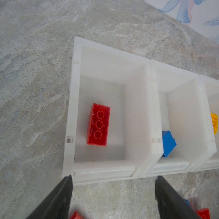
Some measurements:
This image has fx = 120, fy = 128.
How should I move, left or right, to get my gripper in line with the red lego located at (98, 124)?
left
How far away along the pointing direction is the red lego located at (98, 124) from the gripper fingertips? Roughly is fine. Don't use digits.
twelve centimetres
